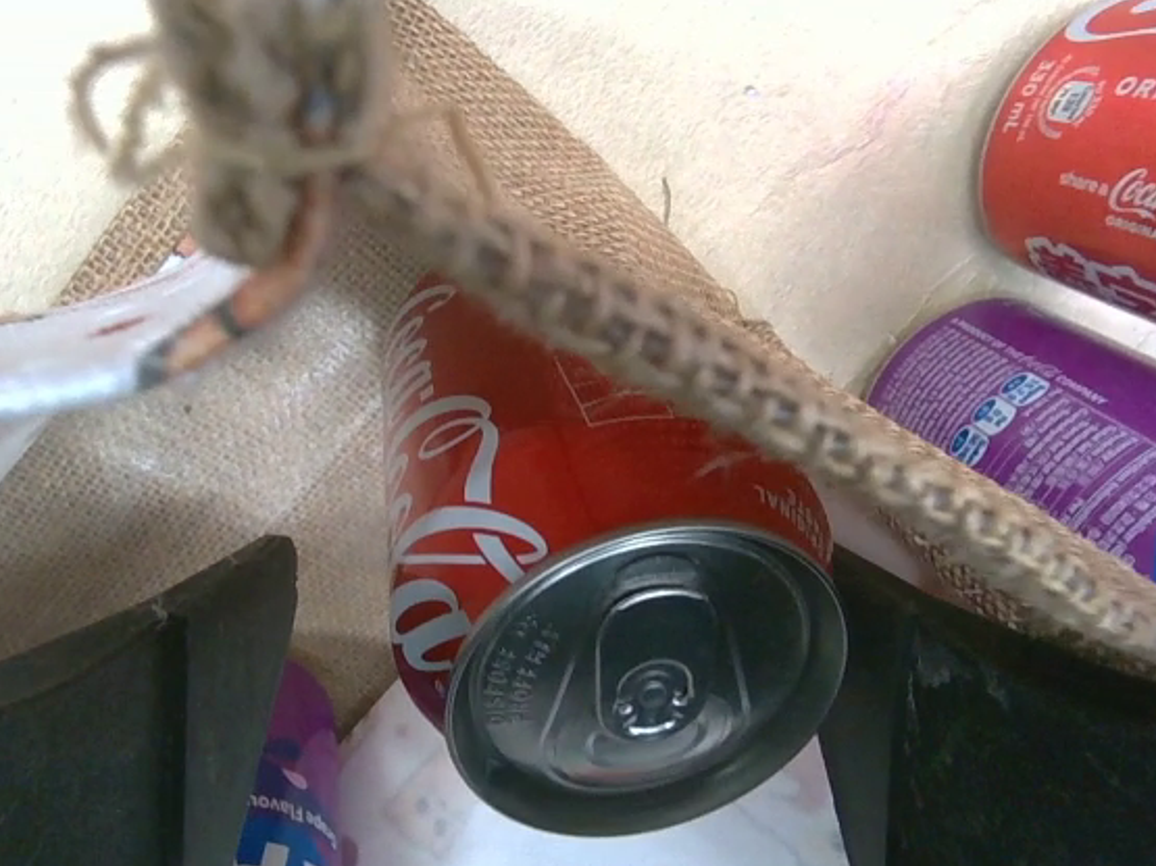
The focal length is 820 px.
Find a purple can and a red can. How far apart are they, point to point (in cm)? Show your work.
Purple can: pixel (1082, 425), depth ≈ 16.6 cm
Red can: pixel (1090, 155), depth ≈ 16.5 cm
Offset in the image plane ≈ 5.5 cm
Depth offset = 16.6 − 16.5 = 0.1 cm
Straight-line distance = √(offset in the image plane² + depth offset²) = √(5.5² + 0.1²) = 5.5 cm
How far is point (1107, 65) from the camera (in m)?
0.17
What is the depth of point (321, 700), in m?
0.23
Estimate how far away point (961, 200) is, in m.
0.21
